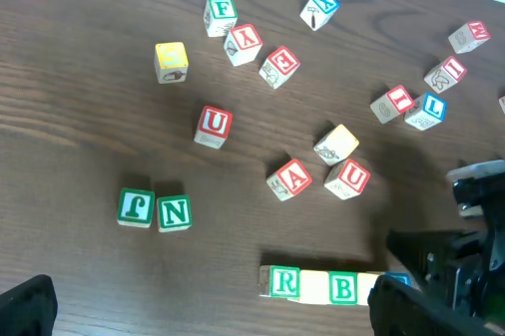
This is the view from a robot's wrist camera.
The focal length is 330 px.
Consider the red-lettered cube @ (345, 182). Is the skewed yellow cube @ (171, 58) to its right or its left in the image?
Left
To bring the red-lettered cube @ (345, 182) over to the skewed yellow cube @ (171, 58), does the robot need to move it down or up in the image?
Up
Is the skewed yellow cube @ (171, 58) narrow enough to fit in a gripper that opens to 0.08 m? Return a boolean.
True
